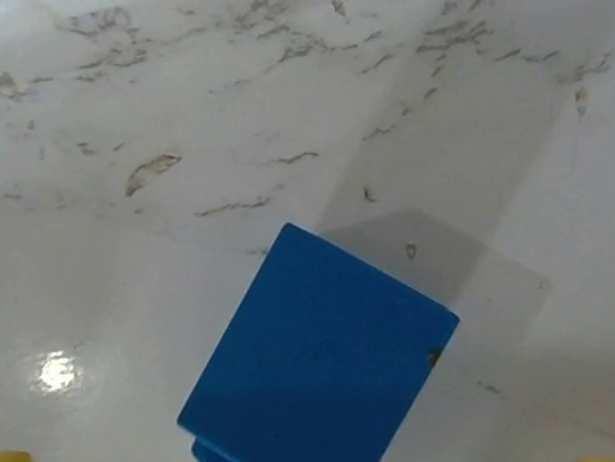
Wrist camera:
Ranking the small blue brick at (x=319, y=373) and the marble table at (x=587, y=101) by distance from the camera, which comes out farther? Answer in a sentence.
My answer is the marble table.
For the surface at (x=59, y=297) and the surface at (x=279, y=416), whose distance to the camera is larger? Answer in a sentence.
The surface at (x=59, y=297) is farther.
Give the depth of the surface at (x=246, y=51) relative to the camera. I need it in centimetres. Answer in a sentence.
It's about 13.8 centimetres away.
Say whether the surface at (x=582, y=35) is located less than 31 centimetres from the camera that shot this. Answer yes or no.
yes
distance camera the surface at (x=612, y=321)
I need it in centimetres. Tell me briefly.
12.1 centimetres or so.
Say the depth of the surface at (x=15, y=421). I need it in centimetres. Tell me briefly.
Maybe 14.1 centimetres.
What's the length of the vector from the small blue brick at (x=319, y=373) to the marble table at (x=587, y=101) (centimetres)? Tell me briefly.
~7.6 centimetres
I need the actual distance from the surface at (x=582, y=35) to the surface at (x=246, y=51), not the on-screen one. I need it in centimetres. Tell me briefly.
Approximately 6.9 centimetres.
